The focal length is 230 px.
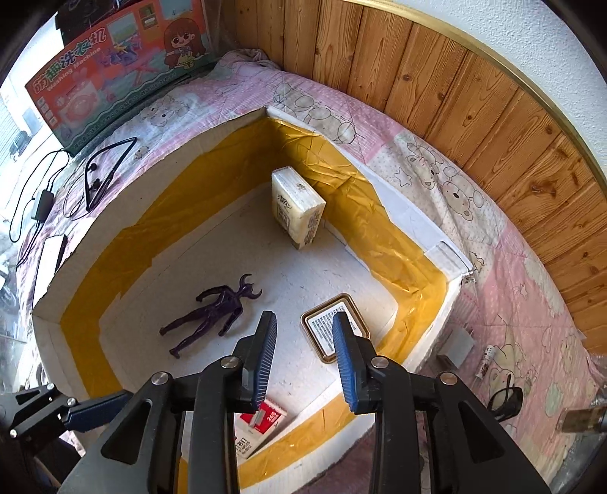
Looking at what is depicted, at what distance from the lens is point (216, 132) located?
17.1 cm

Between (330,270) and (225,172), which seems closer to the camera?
(225,172)

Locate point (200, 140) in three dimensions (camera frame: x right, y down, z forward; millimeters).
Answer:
(-87, -98, 165)

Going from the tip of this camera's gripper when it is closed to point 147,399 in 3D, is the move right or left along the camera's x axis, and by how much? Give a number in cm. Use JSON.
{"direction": "left", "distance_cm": 5.1}

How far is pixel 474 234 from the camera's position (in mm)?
285

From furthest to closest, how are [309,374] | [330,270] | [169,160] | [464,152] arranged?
1. [464,152]
2. [330,270]
3. [309,374]
4. [169,160]

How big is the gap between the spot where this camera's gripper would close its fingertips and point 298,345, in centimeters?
10.6

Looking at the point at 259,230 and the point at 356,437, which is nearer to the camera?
the point at 356,437

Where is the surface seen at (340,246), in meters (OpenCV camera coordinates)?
(0.041, -0.012, 0.262)

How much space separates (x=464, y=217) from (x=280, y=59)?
519 millimetres

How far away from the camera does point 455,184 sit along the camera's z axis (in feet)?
1.039

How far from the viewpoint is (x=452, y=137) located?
30.4 cm

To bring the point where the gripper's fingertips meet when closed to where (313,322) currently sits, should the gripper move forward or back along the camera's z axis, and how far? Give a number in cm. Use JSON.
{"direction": "forward", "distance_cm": 5.4}

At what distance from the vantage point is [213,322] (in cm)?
21.5

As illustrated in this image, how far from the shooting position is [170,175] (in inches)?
6.61

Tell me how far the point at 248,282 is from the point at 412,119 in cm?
38.8

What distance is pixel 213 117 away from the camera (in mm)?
340

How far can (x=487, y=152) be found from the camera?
0.881ft

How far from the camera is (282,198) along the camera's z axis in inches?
8.18

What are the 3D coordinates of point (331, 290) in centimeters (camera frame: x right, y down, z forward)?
(2.9, 3.4, 24.4)

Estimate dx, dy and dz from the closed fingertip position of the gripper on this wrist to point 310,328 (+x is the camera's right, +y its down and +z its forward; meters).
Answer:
(0.005, 0.021, 0.052)

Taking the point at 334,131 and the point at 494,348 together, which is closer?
the point at 494,348

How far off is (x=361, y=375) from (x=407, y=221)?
0.404ft

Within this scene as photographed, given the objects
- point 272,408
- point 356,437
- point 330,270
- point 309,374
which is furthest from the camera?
point 330,270

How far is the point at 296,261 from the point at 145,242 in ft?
0.526

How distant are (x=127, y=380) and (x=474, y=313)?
0.434 m

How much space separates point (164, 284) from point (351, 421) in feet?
0.760
